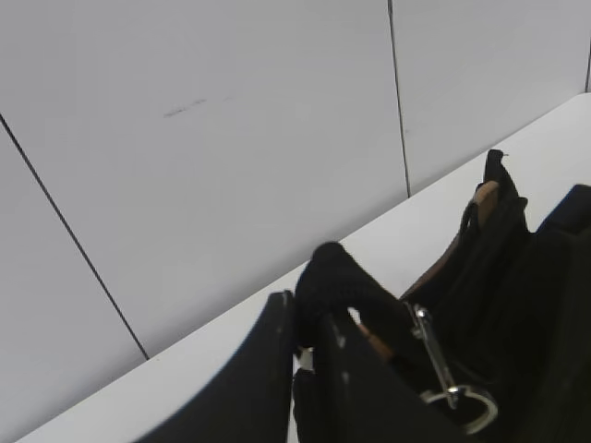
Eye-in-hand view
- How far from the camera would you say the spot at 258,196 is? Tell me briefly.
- 49.9 cm from the camera.
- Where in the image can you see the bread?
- I can't find the bread in this picture.
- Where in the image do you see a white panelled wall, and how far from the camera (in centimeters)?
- 232,139, 45.4 cm
